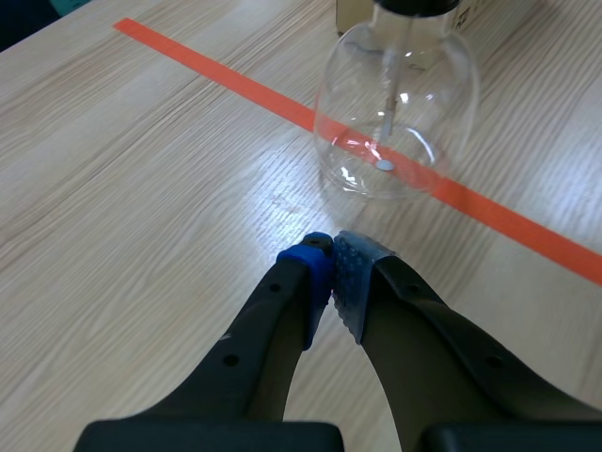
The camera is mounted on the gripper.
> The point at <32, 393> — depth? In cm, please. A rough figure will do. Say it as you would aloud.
twenty centimetres
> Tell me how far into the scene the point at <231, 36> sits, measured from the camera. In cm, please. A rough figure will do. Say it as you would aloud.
thirty-five centimetres
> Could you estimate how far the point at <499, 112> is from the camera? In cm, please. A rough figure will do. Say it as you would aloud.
twenty-eight centimetres
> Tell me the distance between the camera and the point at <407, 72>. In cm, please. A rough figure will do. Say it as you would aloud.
eighteen centimetres
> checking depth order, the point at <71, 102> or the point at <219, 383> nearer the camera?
the point at <219, 383>
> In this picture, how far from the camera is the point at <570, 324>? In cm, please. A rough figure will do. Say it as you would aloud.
twenty centimetres
